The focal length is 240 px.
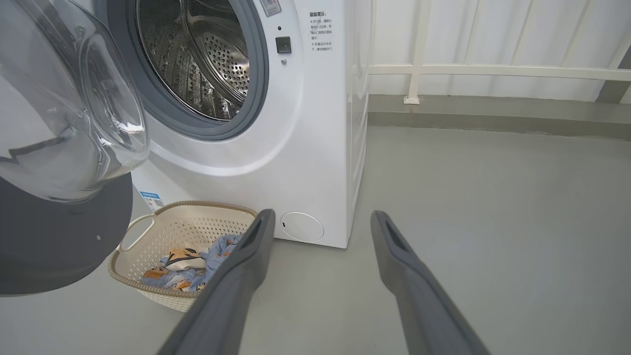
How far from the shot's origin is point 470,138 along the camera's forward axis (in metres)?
0.975

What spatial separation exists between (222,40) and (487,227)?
844 millimetres

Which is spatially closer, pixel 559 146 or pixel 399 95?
pixel 559 146

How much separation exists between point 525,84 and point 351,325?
4.063 feet

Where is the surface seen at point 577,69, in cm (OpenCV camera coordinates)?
(100.3, -40.5, 86.2)

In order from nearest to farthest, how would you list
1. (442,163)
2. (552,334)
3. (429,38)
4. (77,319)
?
(552,334)
(77,319)
(442,163)
(429,38)

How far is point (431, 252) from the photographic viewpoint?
1.850 feet

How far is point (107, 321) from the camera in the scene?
0.495 meters

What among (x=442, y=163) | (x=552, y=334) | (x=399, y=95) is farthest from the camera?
(x=399, y=95)

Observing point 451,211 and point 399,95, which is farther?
point 399,95

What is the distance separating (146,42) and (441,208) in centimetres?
80.3

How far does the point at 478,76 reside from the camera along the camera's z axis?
3.515 ft

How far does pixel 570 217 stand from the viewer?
23.58 inches

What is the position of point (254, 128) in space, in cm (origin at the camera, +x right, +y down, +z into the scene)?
(-11.1, -8.8, 45.2)

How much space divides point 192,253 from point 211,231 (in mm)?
76

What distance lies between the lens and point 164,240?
57.6cm

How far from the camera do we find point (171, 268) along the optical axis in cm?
49.9

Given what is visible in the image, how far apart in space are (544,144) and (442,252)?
28.64 inches

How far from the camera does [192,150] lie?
1.719ft

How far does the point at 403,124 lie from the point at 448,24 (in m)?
0.424

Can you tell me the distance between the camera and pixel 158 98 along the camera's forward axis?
1.603ft

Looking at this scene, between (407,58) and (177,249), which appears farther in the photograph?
(407,58)

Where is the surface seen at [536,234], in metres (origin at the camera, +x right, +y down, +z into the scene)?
(0.543, 0.143, 0.571)
